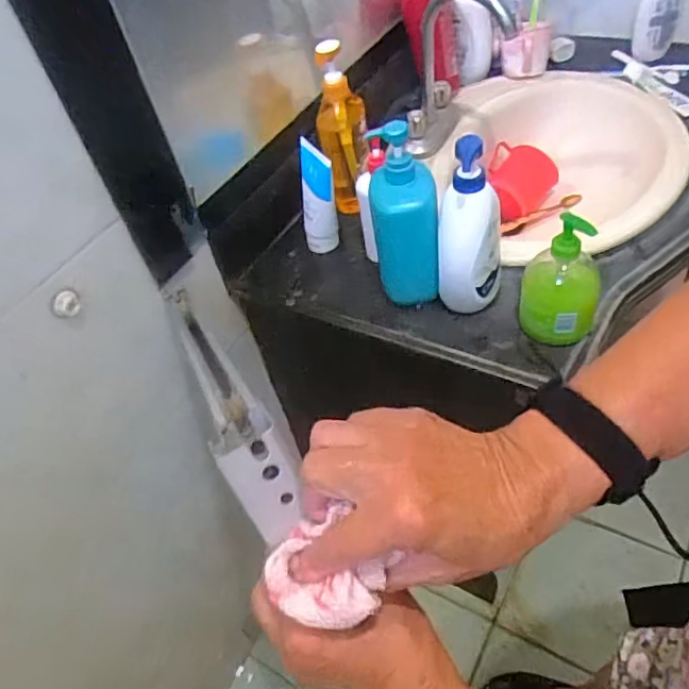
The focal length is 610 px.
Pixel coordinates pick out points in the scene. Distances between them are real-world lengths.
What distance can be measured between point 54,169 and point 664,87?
985mm

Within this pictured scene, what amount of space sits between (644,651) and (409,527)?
51.5 cm

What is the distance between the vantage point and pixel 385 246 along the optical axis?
29.44 inches

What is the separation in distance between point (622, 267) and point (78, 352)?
0.69 m

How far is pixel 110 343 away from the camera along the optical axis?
73.1cm

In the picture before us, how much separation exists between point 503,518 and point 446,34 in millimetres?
1027

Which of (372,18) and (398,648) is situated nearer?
(398,648)

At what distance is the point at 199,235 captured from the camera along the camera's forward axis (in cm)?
78.6

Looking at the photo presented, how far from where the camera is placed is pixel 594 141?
42.32 inches

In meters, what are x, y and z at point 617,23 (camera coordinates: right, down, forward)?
(0.532, -0.625, 1.186)

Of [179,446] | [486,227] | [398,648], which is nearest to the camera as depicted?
[398,648]

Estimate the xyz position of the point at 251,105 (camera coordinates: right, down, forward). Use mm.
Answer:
(-135, -346, 883)

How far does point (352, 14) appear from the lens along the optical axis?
1.20 m

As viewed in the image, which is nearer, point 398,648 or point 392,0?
point 398,648

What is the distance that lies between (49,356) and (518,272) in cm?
58.6

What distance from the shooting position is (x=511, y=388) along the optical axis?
710mm

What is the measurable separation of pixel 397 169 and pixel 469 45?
0.57 meters

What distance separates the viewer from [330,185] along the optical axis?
80.5 centimetres

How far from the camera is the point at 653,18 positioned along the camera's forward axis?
108.3 centimetres

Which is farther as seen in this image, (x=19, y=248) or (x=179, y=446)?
(x=179, y=446)

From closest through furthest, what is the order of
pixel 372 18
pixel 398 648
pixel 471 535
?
pixel 471 535 → pixel 398 648 → pixel 372 18

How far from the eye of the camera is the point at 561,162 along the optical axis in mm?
1089

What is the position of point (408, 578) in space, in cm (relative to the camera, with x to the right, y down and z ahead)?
(3.4, 12.4, 32.3)
